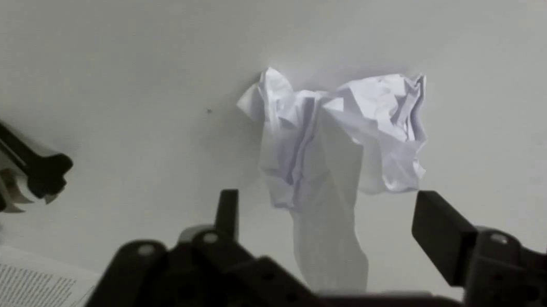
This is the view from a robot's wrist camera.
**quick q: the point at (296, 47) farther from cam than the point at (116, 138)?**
no

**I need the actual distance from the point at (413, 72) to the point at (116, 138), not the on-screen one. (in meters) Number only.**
0.168

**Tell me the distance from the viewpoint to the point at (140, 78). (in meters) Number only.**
0.190

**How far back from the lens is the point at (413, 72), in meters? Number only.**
0.202

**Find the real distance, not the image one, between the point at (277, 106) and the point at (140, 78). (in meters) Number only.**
0.071

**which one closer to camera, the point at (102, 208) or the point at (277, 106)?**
point at (277, 106)

